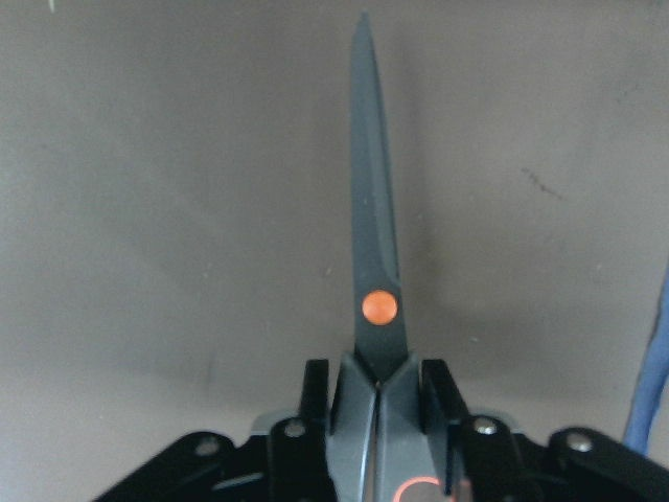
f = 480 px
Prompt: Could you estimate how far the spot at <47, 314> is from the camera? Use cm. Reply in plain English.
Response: From where the picture was taken, the spot at <47, 314> is about 16.4 centimeters away.

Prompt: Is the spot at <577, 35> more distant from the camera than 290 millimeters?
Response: No.

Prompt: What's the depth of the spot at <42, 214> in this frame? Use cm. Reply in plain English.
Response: The range from the camera to the spot at <42, 214> is 15.8 centimeters.

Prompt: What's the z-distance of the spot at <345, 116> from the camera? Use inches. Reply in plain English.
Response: The z-distance from the camera to the spot at <345, 116> is 6.0 inches.

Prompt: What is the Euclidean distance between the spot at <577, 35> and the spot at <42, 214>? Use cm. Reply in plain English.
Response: The direct distance between the spot at <577, 35> and the spot at <42, 214> works out to 17.8 centimeters.

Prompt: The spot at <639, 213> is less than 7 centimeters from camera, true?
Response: No.

